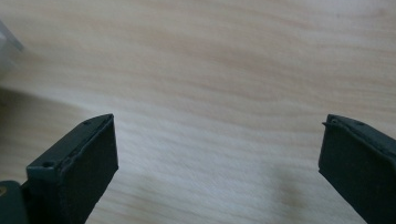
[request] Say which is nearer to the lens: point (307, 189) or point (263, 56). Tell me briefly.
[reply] In the depth comparison of point (307, 189) and point (263, 56), the closer one is point (307, 189).
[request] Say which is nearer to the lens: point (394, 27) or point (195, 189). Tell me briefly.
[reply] In the depth comparison of point (394, 27) and point (195, 189), the closer one is point (195, 189).
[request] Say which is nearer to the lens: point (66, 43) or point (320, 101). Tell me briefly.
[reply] In the depth comparison of point (66, 43) and point (320, 101), the closer one is point (320, 101).
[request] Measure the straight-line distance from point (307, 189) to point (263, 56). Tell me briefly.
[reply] The segment joining point (307, 189) and point (263, 56) has a length of 8.3 cm.
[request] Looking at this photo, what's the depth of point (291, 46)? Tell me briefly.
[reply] Measured from the camera, point (291, 46) is 15.8 cm away.
